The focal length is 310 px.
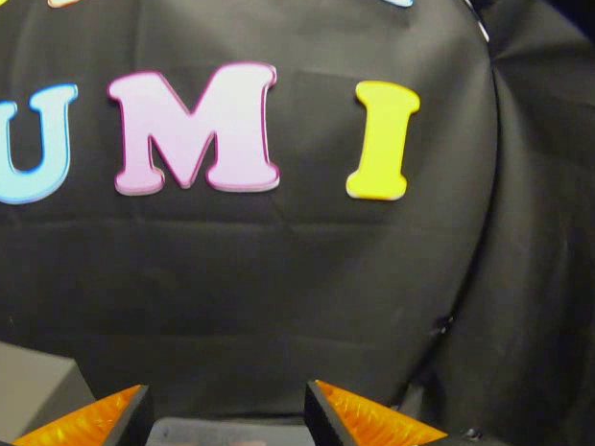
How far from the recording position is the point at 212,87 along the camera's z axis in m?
0.568

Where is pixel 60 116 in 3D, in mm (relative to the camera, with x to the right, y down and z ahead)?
(-503, -301, 503)

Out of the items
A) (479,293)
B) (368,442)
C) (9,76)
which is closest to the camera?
(368,442)

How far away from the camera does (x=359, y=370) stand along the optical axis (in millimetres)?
875

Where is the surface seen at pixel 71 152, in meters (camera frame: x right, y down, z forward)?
(-0.482, -0.201, 0.534)

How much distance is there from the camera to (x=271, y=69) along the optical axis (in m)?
0.581

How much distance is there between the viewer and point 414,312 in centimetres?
84.1

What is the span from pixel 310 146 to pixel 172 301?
527 millimetres

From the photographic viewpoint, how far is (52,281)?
60.1cm

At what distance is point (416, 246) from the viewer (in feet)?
2.539

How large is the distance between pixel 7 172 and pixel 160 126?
16.94 inches

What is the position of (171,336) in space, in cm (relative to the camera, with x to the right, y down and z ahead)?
(-32.3, 34.0, 71.1)

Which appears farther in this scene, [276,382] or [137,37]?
[276,382]

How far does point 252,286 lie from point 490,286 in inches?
27.55

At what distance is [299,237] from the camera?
700mm

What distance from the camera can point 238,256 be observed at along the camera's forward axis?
68.4 centimetres

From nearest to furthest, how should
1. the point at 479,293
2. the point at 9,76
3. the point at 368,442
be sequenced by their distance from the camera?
1. the point at 368,442
2. the point at 9,76
3. the point at 479,293

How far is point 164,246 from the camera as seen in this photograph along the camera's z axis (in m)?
0.643

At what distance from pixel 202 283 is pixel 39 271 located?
0.450m

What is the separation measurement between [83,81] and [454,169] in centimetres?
92.2

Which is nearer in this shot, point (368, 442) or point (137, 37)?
point (368, 442)

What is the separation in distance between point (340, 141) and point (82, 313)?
817 millimetres

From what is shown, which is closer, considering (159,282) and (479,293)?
(159,282)
